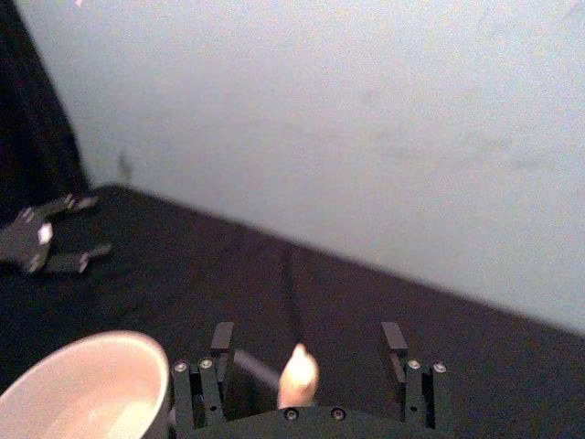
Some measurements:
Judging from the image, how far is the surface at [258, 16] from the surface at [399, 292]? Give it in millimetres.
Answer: 369 millimetres
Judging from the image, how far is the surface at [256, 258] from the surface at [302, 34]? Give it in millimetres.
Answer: 295 millimetres
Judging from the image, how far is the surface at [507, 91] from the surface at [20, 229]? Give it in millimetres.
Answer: 483 millimetres
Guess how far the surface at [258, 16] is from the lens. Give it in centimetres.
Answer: 42.6 centimetres
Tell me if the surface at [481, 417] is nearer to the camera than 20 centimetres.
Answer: no
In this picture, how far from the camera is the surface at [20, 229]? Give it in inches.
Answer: 14.4 inches
